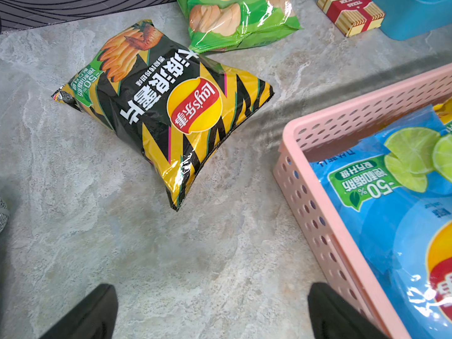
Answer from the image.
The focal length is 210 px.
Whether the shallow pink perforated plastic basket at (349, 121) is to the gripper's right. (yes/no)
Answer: yes
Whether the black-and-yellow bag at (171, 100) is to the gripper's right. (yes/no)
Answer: no
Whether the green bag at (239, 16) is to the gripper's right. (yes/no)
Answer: yes
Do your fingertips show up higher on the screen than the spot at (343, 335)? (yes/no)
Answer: Yes.
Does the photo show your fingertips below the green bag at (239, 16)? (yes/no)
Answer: Yes.
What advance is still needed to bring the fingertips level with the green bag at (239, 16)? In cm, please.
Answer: 27.1 cm along the approach axis.
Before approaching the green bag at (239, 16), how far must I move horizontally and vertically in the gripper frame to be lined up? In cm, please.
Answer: Shift 3.6 cm right and 13.7 cm up.
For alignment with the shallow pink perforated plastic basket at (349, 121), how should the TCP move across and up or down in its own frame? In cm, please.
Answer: It's 14.5 cm right and 3.5 cm up.
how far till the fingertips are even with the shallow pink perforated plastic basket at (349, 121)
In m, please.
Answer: Looks like 0.158 m.
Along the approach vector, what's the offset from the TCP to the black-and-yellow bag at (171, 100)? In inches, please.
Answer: 6.3 in forward.
